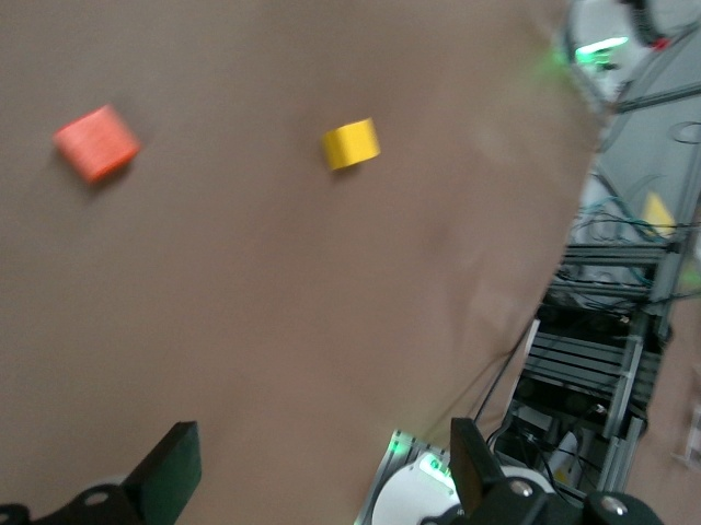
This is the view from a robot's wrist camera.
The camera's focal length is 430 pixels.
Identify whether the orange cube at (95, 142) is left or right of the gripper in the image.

I'm going with left.

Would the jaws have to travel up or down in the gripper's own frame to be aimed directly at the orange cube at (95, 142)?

The gripper should go up.

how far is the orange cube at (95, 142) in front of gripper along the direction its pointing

Still 0.250 m.

